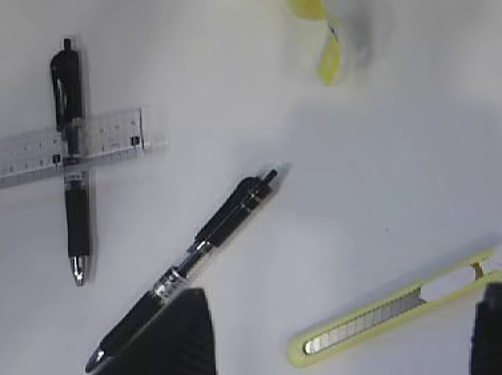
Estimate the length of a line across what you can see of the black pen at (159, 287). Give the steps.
Physical size ≈ 14.7 cm
Opposite edges: (87, 363), (275, 168)
Apparent size = √((275 - 87)² + (363 - 168)²) = 271 px
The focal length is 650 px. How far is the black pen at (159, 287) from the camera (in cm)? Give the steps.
Distance = focal length × physical size / apparent size = 650 × 14.7 / 271 = 35.3 cm
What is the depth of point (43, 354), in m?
0.369
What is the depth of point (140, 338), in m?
0.097
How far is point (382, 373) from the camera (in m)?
0.321
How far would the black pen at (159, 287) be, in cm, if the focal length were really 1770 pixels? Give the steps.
Distance = focal length × physical size / apparent size = 1770 × 14.7 / 271 = 96.0 cm
